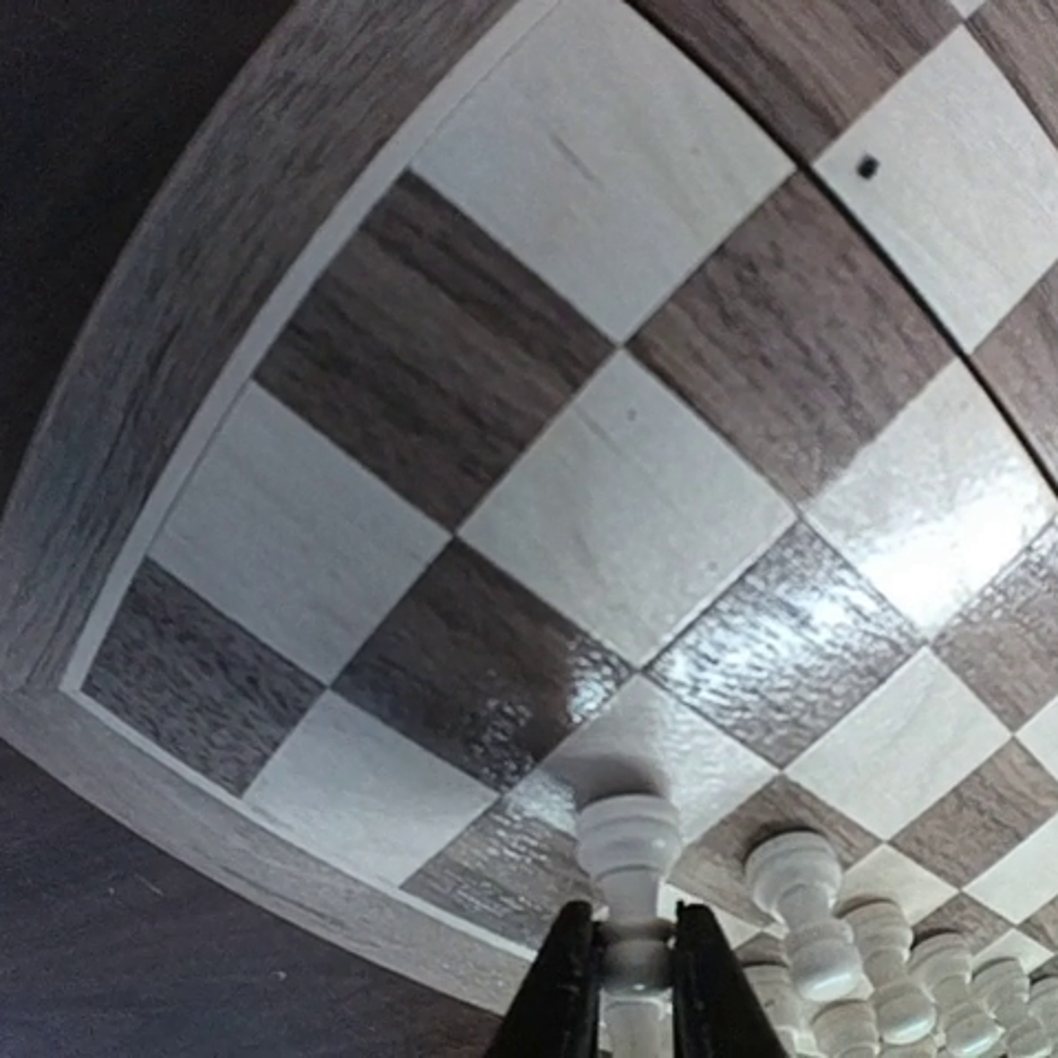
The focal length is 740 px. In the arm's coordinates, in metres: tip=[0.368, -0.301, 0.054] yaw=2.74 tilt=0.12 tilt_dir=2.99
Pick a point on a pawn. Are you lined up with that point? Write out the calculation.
Pawn: at (907, 1019)
Spot straight below the gripper: (639, 935)
Offset right in the picture ~ 0.047 m
Offset up in the picture ~ -0.032 m
Picture right, in the arm's axes = (cos(yaw), sin(yaw)) = (cos(2.74), sin(2.74)) = (-0.920, 0.391)
Picture up, in the arm's axes = (-sin(yaw), cos(yaw)) = (-0.391, -0.920)
Move = offset right * picture right + offset up * picture up = 0.047 * (-0.920, 0.391) + (-0.032) * (-0.391, -0.920) = (-0.031, 0.048) m
Goal = tip + move = (0.368, -0.301) + (-0.031, 0.048) = (0.337, -0.253) m
Length of the move = sqrt((-0.031)**2 + 0.048**2) = 0.057 m
Lined up (within 0.02 m)? 0.057 >= 0.02, so no
